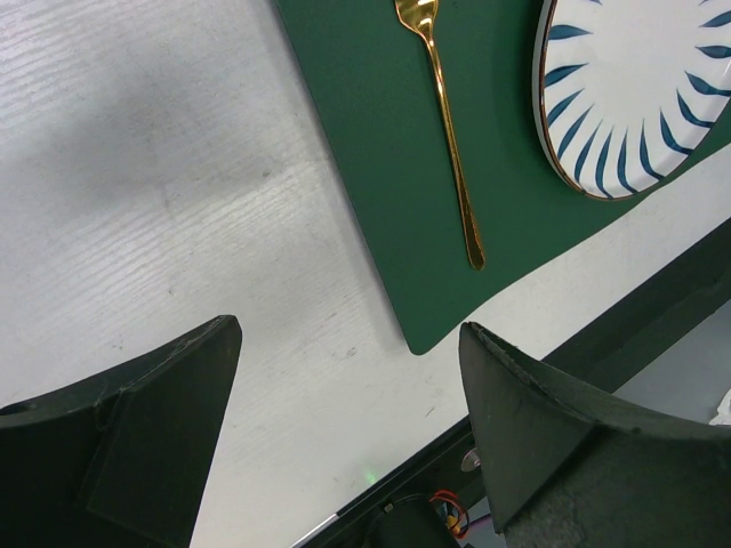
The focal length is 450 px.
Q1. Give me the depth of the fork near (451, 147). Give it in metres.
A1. Around 0.252 m

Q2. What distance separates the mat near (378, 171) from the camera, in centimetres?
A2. Around 24.0 cm

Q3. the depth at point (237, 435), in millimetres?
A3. Around 278 mm

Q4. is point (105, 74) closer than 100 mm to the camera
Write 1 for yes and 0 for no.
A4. 0

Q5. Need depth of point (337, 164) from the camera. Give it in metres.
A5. Around 0.231 m

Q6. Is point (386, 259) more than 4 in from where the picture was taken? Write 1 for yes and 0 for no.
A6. 1

